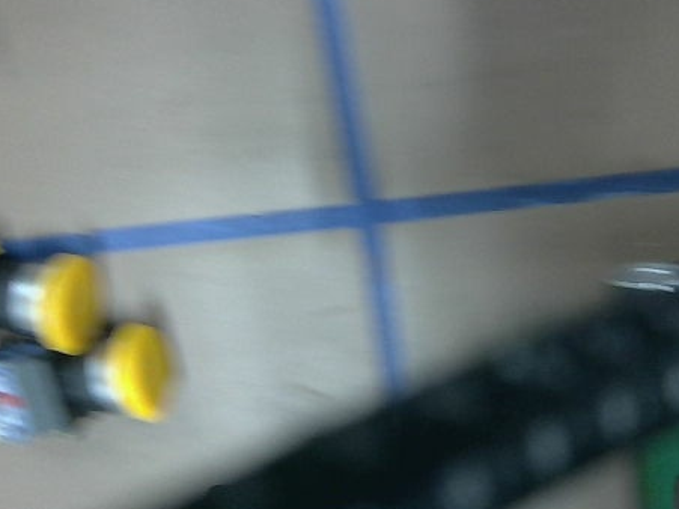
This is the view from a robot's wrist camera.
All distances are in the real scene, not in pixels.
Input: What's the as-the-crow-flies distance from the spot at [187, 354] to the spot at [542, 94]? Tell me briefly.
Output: Looks like 19.0 centimetres.
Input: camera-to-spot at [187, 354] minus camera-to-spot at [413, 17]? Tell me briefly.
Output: Roughly 4.2 centimetres farther from the camera.
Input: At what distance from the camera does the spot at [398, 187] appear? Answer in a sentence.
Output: That's 29.3 centimetres.
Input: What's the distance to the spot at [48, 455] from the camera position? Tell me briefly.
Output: Maybe 33.6 centimetres.
